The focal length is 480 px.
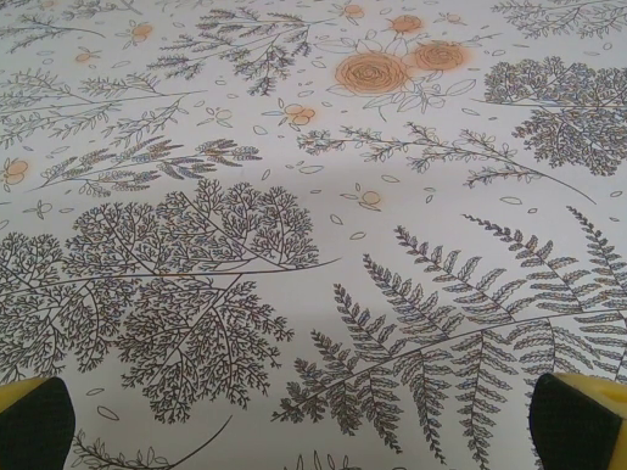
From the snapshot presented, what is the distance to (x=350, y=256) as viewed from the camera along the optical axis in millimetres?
191

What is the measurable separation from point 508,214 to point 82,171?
0.198 metres

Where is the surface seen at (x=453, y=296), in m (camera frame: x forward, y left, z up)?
(0.178, -0.052, -0.023)

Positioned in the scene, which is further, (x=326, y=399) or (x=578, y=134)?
(x=578, y=134)

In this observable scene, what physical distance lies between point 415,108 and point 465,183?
5.5 cm

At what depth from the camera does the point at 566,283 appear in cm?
18.0

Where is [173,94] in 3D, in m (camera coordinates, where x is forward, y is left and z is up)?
(0.262, 0.079, 0.079)

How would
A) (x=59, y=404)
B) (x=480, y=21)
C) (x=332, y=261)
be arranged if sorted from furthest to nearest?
(x=480, y=21), (x=332, y=261), (x=59, y=404)

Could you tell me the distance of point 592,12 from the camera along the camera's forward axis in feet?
0.957

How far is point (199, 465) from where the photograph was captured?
146mm

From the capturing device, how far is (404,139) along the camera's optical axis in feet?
0.758

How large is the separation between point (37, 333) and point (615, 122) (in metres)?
0.272

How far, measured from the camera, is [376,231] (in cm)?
19.7

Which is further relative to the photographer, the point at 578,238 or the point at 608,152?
the point at 608,152

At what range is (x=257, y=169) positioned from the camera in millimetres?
222

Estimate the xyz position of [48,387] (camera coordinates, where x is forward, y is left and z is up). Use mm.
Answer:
(84, 48, -28)

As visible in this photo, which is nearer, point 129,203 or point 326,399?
point 326,399

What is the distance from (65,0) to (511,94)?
319 mm

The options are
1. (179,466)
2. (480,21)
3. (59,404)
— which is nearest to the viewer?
(59,404)

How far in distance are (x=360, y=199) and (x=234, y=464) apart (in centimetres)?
11.6

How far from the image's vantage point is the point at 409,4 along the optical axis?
30.9 centimetres

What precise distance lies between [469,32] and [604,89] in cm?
8.2

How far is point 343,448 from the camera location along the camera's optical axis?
0.484ft
